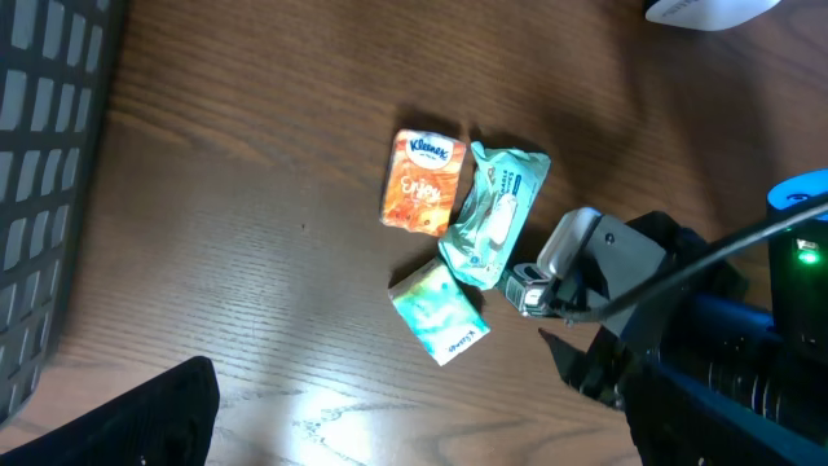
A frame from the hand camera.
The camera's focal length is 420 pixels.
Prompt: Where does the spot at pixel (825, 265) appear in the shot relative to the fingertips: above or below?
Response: above

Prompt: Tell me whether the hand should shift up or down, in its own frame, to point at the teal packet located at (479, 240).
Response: down

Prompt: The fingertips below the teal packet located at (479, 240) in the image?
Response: yes

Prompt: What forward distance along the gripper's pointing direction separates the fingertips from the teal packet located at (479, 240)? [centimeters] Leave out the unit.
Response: 22.2

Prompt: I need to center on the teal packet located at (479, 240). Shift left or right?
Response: right

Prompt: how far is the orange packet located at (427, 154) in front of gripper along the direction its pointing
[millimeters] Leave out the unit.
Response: 236

